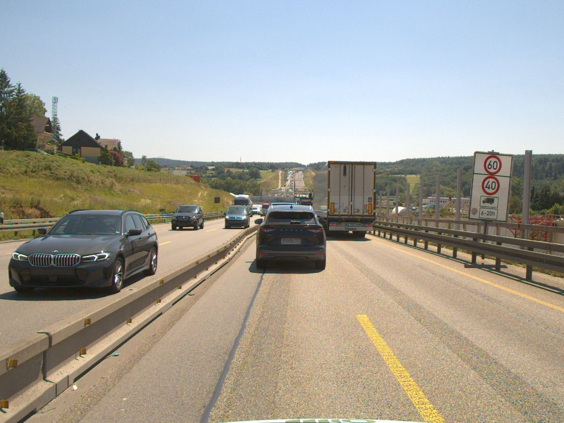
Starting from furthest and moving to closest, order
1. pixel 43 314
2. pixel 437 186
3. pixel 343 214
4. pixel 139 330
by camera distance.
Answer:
pixel 437 186
pixel 343 214
pixel 43 314
pixel 139 330

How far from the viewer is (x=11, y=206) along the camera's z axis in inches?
1562

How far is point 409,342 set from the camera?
6744 mm

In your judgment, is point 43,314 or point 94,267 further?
point 94,267

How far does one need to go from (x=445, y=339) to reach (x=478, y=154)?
37.6ft

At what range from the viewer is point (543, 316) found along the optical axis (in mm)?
8390

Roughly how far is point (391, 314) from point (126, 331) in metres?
3.94

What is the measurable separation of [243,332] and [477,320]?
3.47 metres

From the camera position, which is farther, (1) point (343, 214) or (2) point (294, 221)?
(1) point (343, 214)

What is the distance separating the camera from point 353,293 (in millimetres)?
10392

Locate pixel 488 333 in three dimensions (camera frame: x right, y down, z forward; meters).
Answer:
(2.66, 1.49, 7.25)

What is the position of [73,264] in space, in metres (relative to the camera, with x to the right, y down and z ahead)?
(-3.83, 0.93, 10.63)

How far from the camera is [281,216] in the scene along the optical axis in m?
14.0

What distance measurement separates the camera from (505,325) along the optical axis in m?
7.78

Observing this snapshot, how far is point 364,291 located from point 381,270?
3953 mm

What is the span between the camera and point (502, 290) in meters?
11.2

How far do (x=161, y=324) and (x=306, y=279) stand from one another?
552 centimetres

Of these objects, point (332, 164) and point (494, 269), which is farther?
point (332, 164)

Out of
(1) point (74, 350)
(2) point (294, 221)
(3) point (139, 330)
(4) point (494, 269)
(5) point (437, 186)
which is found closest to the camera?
(1) point (74, 350)

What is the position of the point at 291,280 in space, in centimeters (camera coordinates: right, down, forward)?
(20, 142, 1230)

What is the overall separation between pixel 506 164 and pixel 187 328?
1300 centimetres

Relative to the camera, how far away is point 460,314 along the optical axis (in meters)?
8.52

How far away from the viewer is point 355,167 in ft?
98.7
